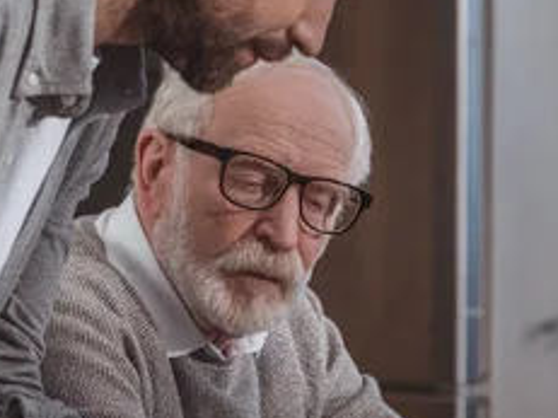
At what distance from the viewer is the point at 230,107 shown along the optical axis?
2.52 meters

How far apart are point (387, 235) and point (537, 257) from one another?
226 millimetres

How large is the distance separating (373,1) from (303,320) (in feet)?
2.45

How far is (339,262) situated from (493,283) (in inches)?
7.7

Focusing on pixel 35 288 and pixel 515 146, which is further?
pixel 515 146

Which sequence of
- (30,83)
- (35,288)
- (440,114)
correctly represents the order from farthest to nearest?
(440,114) > (35,288) > (30,83)

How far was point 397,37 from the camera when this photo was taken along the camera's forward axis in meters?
3.30

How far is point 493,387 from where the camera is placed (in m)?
3.35

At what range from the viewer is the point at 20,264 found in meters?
2.15

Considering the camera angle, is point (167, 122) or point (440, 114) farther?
point (440, 114)

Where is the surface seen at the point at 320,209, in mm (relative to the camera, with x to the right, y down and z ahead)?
(38, 0, 2536)

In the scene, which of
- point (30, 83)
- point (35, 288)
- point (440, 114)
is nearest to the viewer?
point (30, 83)

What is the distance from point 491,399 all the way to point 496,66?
0.41m

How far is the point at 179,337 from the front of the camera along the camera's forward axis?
249cm

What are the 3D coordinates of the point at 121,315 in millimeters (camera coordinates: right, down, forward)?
(-142, 96, 2431)

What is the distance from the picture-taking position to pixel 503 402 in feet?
11.1

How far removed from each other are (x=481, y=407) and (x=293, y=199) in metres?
0.92

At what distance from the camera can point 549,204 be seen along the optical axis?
11.3 ft

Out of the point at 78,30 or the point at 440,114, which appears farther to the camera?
the point at 440,114

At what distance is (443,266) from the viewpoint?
3.31 metres

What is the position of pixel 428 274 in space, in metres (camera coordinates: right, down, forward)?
(0.18, 0.08, 3.32)

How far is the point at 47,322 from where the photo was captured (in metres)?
2.29
